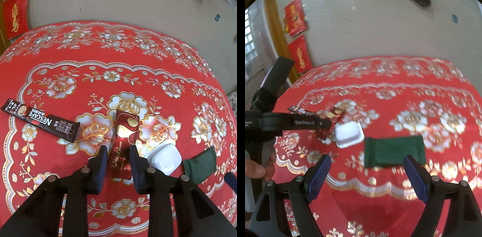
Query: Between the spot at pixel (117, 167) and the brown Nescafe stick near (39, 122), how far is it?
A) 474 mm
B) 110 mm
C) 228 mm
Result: B
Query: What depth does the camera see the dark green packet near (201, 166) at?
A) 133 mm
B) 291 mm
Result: A
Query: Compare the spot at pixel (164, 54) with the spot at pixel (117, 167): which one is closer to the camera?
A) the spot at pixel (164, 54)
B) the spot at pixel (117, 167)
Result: B
